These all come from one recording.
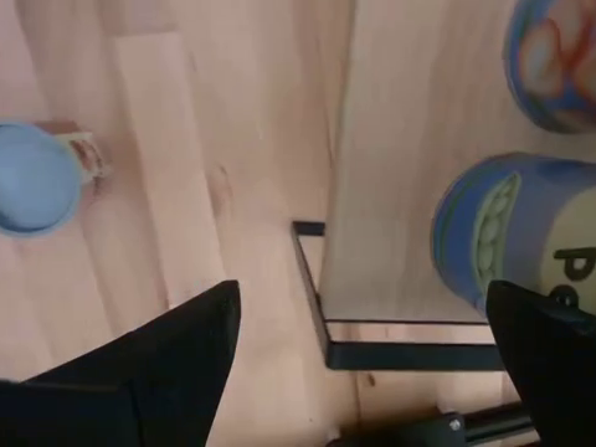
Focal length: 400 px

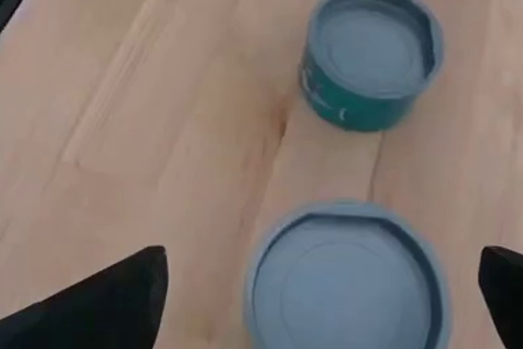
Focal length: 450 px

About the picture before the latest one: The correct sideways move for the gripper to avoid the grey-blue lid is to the right.
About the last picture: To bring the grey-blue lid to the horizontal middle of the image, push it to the left.
